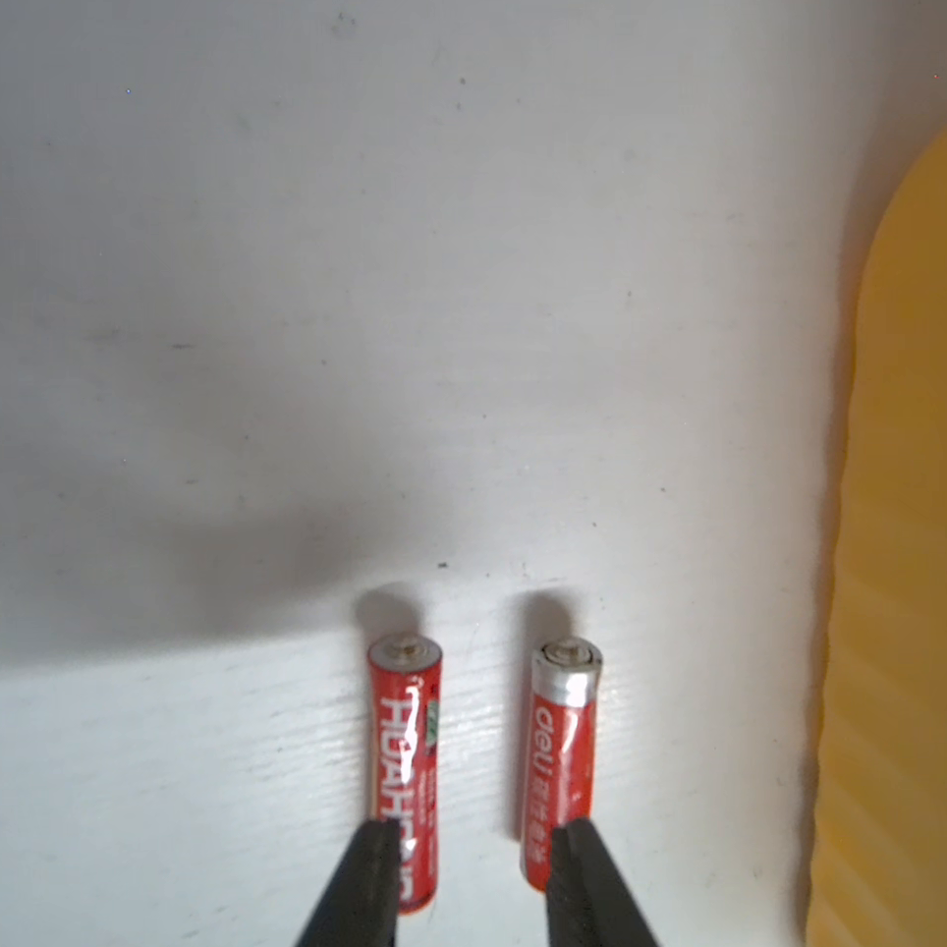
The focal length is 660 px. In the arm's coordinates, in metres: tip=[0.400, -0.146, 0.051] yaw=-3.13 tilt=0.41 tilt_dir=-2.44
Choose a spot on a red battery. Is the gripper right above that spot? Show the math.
Red battery: pixel (407, 661)
Where the gripper would land: (440, 749)
Offset right in the image ≈ -0.005 m
Offset up in the image ≈ 0.015 m
Image right, in the arm's axes = (cos(yaw), sin(yaw)) = (cos(-3.13), sin(-3.13)) = (-1.000, -0.012)
Image up, in the arm's axes = (-sin(yaw), cos(yaw)) = (0.012, -1.000)
Move = offset right × image right + offset up × image up = -0.005 × (-1.000, -0.012) + 0.015 × (0.012, -1.000) = (0.005, -0.015) m
New position = tip + move = (0.400, -0.146) + (0.005, -0.015) = (0.405, -0.161) m
Distance to move = √(0.005² + (-0.015)²) = 0.016 m
Lined up (within 0.02 m)? 0.016 < 0.02, so yes
